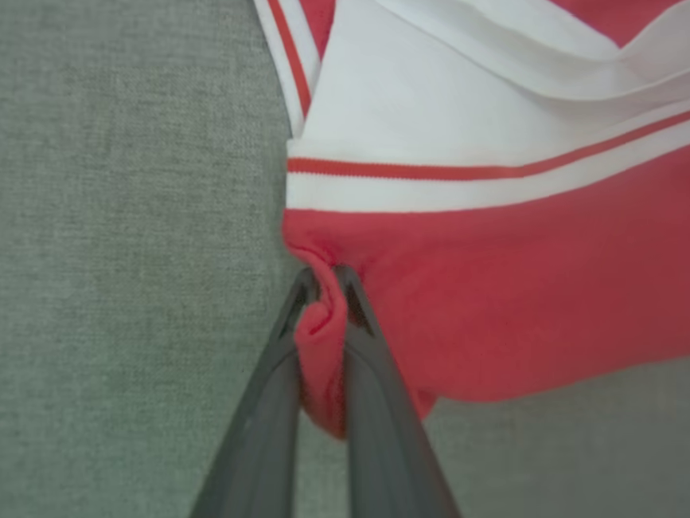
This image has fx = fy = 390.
quick q: the spot at [571, 204] under 6.9 centimetres from the cam?
a: Yes b: No
b
How far away does the spot at [421, 331] sit from the point where this was shot?
a: 3.9 centimetres b: 11.8 centimetres c: 6.8 centimetres
b
Quick one: depth of the spot at [394, 3]?
a: 25.8 centimetres b: 12.8 centimetres
b
Need depth of the spot at [228, 330] from the camera.
a: 18.4 centimetres b: 11.0 centimetres
b
Estimate the distance between the camera and the spot at [341, 147].
a: 8.0 centimetres b: 12.1 centimetres c: 5.2 centimetres
b
What's the distance from my viewpoint to the spot at [575, 517]?
a: 72.8 centimetres b: 41.8 centimetres c: 13.8 centimetres d: 24.0 centimetres
c
depth from camera for the spot at [375, 276]
a: 11.7 centimetres b: 7.0 centimetres
a
